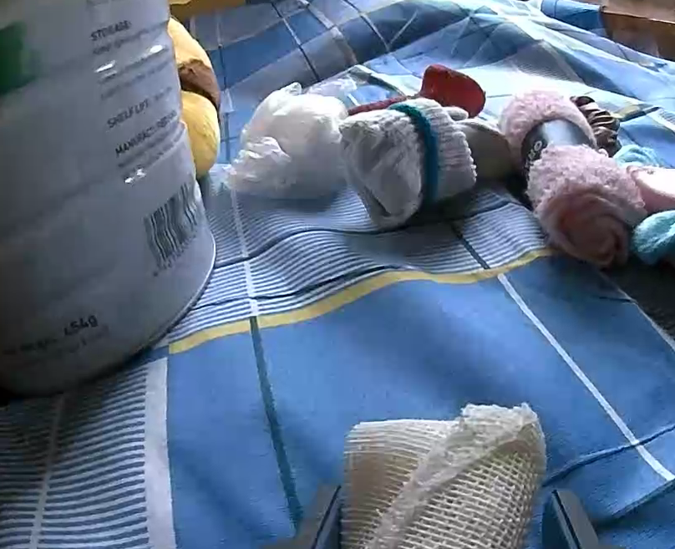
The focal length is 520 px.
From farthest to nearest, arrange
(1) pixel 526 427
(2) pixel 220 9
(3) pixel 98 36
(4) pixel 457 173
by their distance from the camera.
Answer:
(2) pixel 220 9
(4) pixel 457 173
(3) pixel 98 36
(1) pixel 526 427

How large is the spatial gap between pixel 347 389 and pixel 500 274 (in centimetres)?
8.1

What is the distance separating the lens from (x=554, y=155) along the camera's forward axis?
0.20 metres

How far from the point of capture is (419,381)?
150mm

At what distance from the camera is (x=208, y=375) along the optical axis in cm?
16.5

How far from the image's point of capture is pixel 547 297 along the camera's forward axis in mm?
177

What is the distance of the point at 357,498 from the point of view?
10.4 centimetres

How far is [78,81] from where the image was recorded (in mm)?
131

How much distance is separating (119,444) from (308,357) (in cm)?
6.8

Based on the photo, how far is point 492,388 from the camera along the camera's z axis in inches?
5.67

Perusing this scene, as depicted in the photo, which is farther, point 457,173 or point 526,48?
point 526,48

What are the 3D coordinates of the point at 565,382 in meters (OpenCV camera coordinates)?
(0.069, 0.032, 0.142)

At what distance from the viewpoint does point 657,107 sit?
331 millimetres

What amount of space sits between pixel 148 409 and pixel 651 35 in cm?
102.6

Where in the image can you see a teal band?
[429, 152]

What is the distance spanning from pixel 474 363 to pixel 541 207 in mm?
79

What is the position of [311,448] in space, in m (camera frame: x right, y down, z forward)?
(-0.008, 0.047, 0.135)

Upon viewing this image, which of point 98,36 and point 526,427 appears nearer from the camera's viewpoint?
point 526,427

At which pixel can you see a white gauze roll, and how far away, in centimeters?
(435,535), 8.7 centimeters
